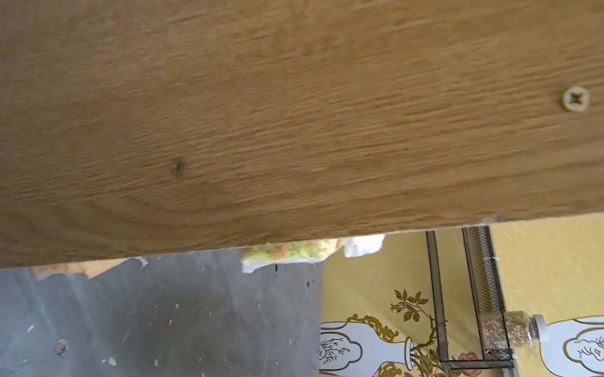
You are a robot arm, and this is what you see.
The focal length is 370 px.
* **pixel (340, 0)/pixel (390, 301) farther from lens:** Pixel (390, 301)
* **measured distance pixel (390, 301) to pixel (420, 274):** 9.8 centimeters
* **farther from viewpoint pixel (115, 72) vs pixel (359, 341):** Pixel (359, 341)
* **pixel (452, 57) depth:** 13.0 centimeters
